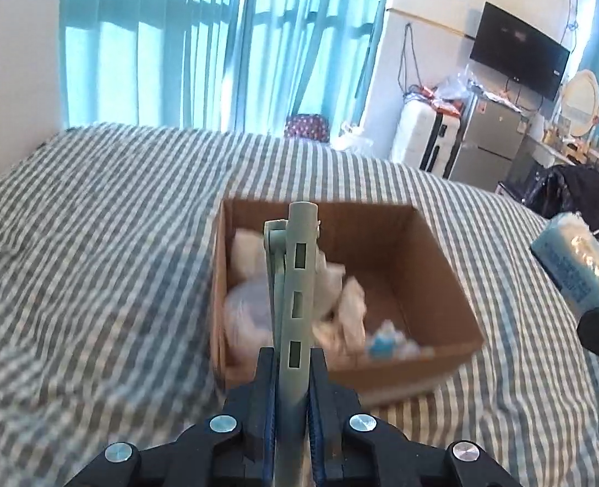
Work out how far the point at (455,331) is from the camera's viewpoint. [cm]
Close to 28.2 centimetres.
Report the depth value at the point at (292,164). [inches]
I'd estimate 22.7 inches.
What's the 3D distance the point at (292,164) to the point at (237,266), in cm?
29.1 centimetres or so.
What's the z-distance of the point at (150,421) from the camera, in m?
Maybe 0.232 metres.
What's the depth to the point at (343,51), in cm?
Around 196.7 centimetres.
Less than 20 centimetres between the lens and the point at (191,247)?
No.
